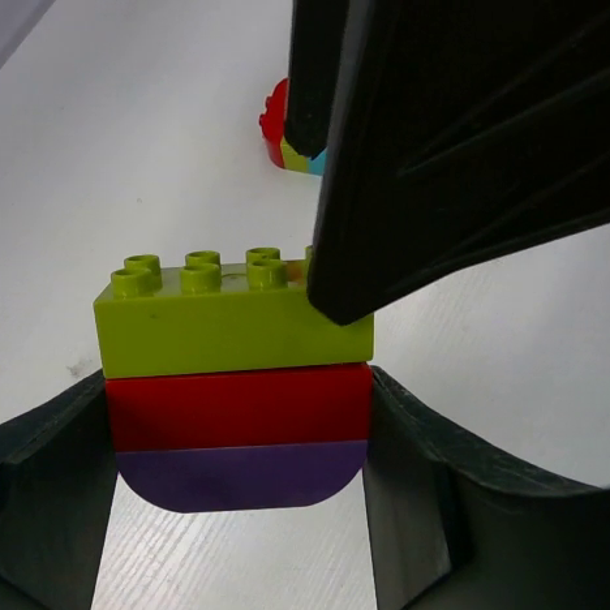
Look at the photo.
From the image, estimate how long the purple lego really is. I need it in cm. Just the number.
Answer: 5.7
